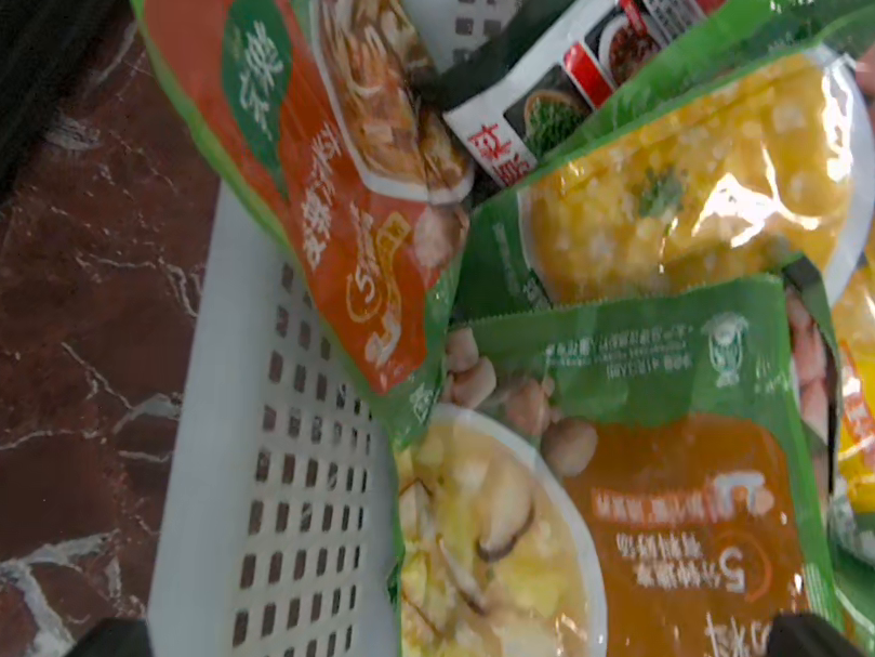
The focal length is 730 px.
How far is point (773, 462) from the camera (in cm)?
17.2
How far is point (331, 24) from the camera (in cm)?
20.3
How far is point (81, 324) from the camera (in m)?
0.262
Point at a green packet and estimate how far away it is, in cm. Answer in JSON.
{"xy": [612, 517], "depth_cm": 19.0}
